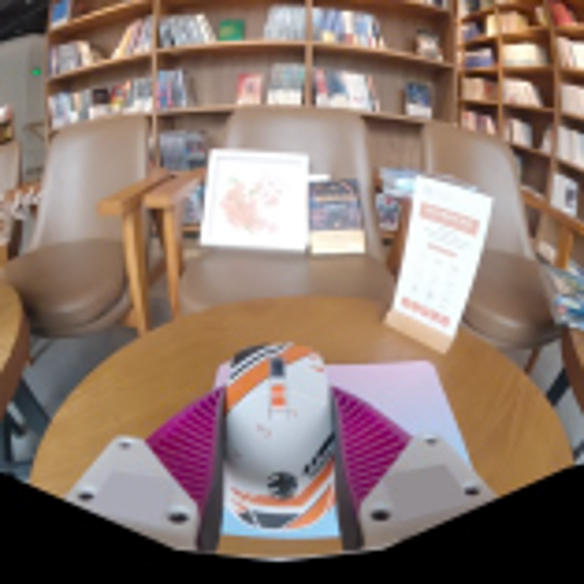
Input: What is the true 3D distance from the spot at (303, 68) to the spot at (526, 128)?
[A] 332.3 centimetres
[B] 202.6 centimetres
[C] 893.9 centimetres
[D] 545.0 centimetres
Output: B
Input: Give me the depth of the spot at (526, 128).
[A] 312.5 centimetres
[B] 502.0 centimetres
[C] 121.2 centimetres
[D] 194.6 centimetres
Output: D
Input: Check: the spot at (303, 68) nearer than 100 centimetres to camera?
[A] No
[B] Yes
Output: A
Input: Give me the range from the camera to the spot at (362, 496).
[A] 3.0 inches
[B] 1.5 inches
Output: A
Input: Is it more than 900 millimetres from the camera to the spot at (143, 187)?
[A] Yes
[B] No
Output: B
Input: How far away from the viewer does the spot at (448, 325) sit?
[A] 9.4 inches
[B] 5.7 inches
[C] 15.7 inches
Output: C
